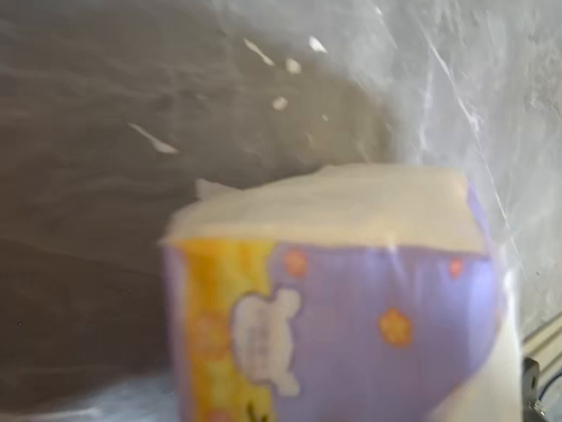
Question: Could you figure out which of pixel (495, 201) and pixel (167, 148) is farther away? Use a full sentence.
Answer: Ranking pixel (495, 201) and pixel (167, 148) by depth, the farther comes out as pixel (495, 201).

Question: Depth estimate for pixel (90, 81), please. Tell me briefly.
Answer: The distance from the camera to pixel (90, 81) is 0.112 m.

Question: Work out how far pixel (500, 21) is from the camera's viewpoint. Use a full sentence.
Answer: Relative to the camera, pixel (500, 21) sits at a depth of 0.189 m.

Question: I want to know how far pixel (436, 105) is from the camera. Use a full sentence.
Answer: From where the picture was taken, pixel (436, 105) is about 0.175 m away.

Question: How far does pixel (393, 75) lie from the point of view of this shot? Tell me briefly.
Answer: The photo places pixel (393, 75) at a depth of 0.159 m.

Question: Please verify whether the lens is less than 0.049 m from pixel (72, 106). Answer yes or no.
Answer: no

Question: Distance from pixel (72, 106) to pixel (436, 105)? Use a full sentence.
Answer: The actual distance between pixel (436, 105) and pixel (72, 106) is close to 0.147 m.

